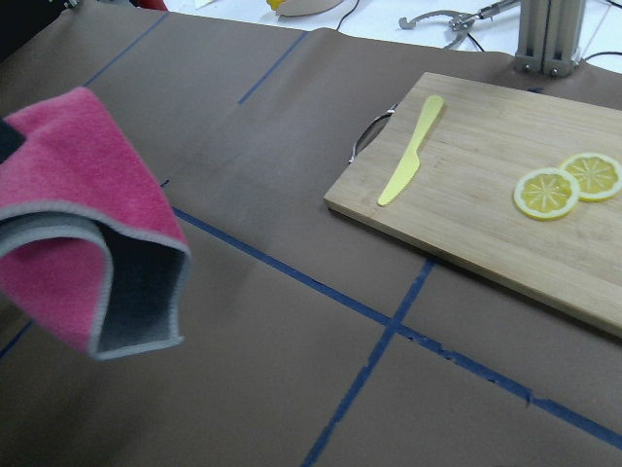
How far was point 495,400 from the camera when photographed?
36.7 centimetres

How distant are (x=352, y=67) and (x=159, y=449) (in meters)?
0.56

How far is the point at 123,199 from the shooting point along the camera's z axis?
278mm

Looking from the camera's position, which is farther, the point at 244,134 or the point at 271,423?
the point at 244,134

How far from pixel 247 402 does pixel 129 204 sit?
9.34 inches

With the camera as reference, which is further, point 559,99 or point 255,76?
point 255,76

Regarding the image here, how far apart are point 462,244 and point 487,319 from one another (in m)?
0.08

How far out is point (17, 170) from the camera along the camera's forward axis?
236 millimetres

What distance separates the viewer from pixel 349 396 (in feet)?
1.32

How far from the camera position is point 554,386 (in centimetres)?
36.0

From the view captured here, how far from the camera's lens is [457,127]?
52.9cm

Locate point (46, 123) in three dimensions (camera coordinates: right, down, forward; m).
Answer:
(-0.156, -0.064, 0.263)

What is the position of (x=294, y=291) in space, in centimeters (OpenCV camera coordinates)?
(-1.9, 6.4, 48.3)

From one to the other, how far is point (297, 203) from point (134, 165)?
285 mm

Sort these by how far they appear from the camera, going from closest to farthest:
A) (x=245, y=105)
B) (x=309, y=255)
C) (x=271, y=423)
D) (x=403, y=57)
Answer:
(x=271, y=423) < (x=309, y=255) < (x=403, y=57) < (x=245, y=105)

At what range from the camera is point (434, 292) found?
43.6 cm

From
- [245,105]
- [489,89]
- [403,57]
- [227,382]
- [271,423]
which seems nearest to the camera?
[271,423]

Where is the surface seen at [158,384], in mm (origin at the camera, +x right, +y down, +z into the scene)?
(-159, 158, 465)

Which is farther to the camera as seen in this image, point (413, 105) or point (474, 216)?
point (413, 105)

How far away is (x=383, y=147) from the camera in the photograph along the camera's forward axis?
1.788 feet

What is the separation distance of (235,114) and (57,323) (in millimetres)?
507

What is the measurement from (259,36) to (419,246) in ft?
1.82

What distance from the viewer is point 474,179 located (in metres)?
0.48
